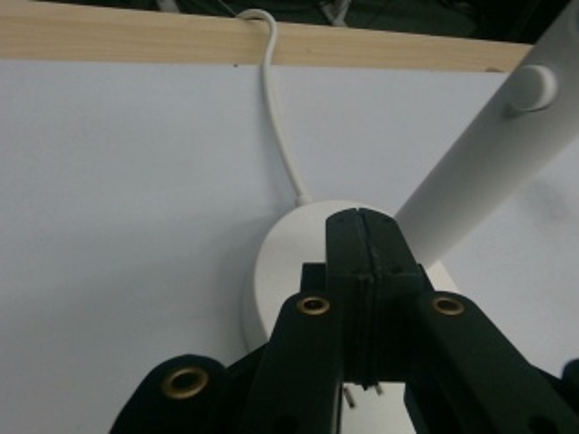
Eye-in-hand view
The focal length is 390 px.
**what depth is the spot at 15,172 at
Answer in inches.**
The depth of the spot at 15,172 is 7.6in.

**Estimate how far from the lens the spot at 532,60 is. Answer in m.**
From where the picture was taken, the spot at 532,60 is about 0.082m away.

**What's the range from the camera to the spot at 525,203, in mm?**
Seen from the camera, the spot at 525,203 lies at a depth of 292mm.

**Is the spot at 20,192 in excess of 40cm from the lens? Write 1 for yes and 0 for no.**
0

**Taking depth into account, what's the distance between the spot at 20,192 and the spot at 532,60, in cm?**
distance from the spot at 20,192 to the spot at 532,60 is roughly 20.7cm

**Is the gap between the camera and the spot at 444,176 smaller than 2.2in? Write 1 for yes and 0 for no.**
0

